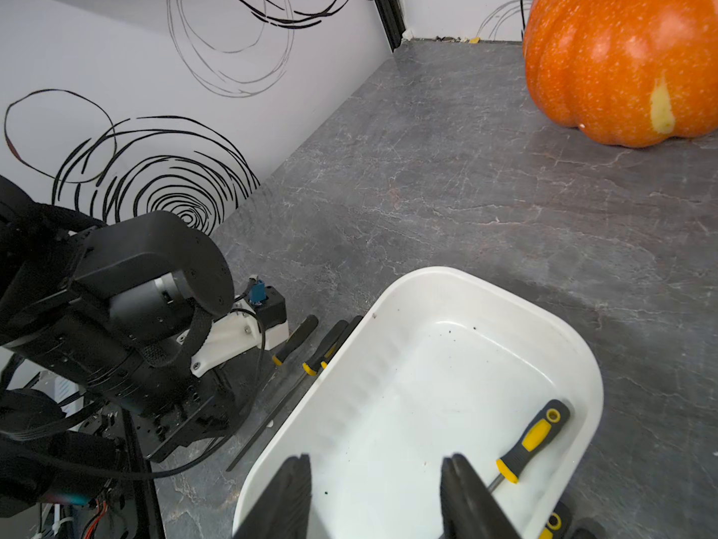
the black-and-yellow-handled file near (552,417) L/R of the jaws: Right.
forward gap from the jaw tips along the tool axis to the black-and-yellow-handled file near (552,417): 10.8cm.
fingertip plane to the white rounded plastic storage box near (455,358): 17.0cm.
the white rounded plastic storage box L/R of the jaws: Right.
